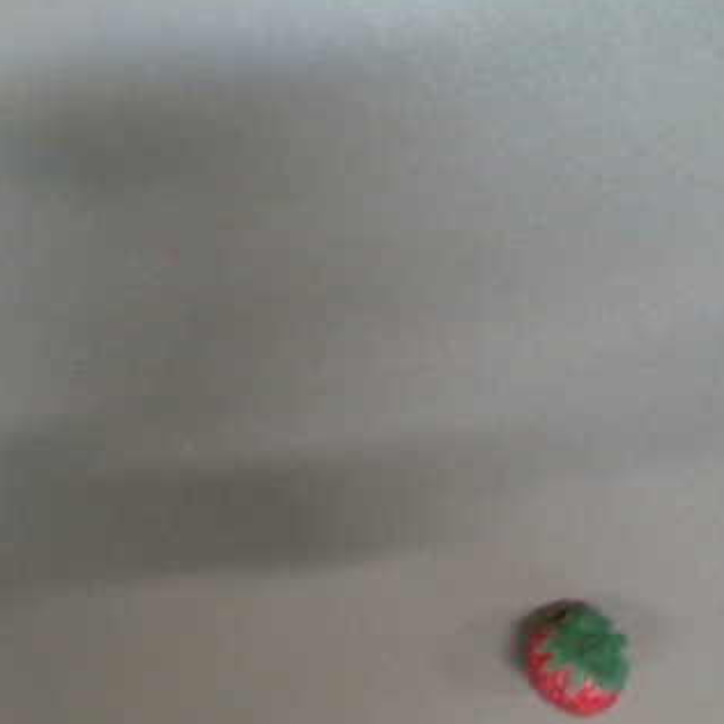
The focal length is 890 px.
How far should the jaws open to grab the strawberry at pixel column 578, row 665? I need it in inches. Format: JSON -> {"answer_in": 1.2}
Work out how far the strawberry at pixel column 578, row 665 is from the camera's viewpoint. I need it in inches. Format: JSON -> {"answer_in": 11.3}
